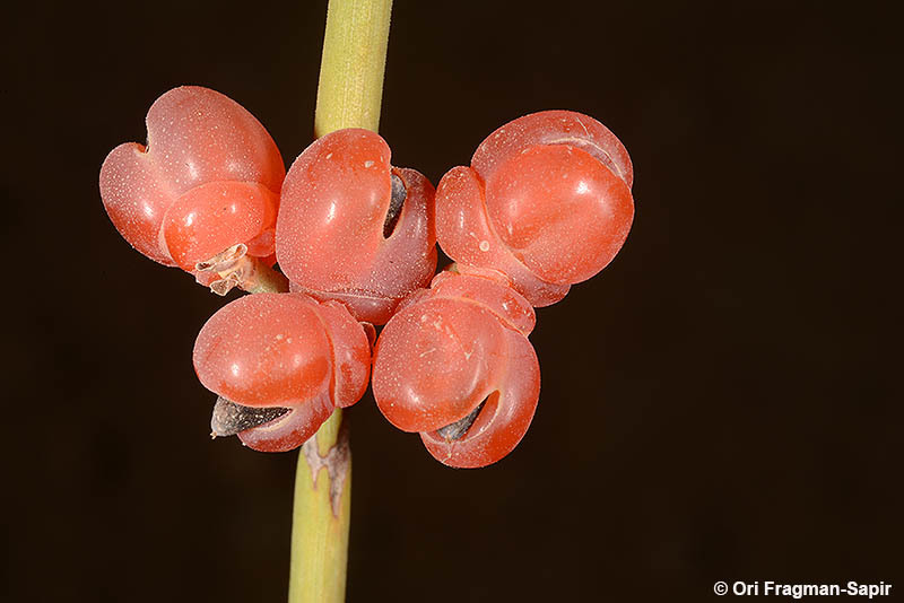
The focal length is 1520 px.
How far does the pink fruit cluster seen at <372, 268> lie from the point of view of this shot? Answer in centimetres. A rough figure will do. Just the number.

6

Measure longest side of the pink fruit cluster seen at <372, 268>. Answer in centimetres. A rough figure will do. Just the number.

2

